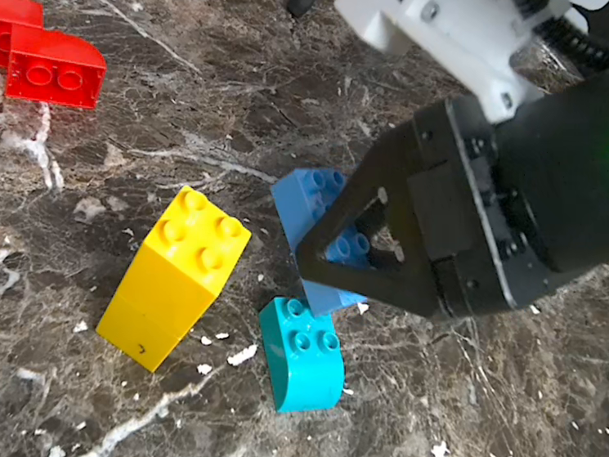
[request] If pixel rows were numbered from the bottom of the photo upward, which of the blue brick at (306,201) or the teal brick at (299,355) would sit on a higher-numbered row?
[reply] The blue brick.
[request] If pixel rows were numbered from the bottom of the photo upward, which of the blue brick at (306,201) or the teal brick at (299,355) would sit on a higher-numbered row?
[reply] The blue brick.
